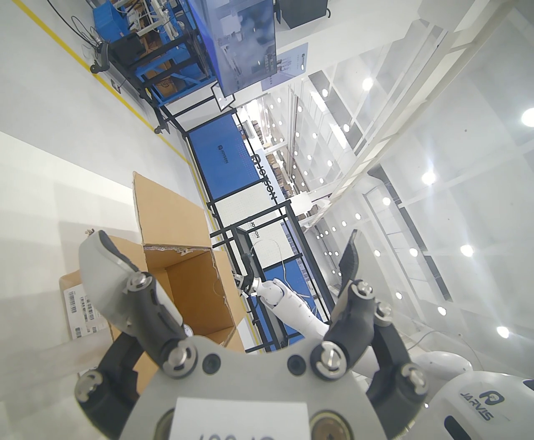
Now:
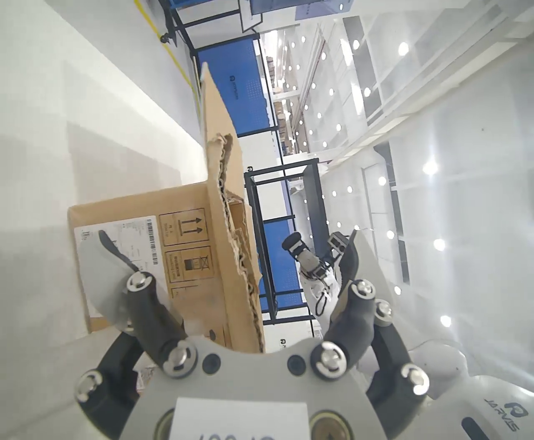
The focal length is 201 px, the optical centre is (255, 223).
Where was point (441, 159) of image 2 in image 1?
[436, 167]
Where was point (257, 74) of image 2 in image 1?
[241, 139]
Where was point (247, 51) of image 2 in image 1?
[228, 123]
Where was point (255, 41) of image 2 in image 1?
[233, 114]
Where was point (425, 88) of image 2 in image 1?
[397, 111]
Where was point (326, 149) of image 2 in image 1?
[323, 184]
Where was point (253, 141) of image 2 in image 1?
[251, 193]
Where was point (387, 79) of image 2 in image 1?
[361, 113]
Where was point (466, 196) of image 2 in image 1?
[475, 195]
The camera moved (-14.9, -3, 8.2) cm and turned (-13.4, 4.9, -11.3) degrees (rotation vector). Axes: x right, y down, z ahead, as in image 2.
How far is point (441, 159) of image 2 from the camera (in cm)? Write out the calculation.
Same point in image 1: (436, 167)
Lens distortion: too large to triangulate
Estimated depth ~ 389.1 cm
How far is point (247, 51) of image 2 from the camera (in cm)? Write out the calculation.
Same point in image 1: (228, 123)
Lens distortion: too large to triangulate
Estimated depth ~ 302.0 cm
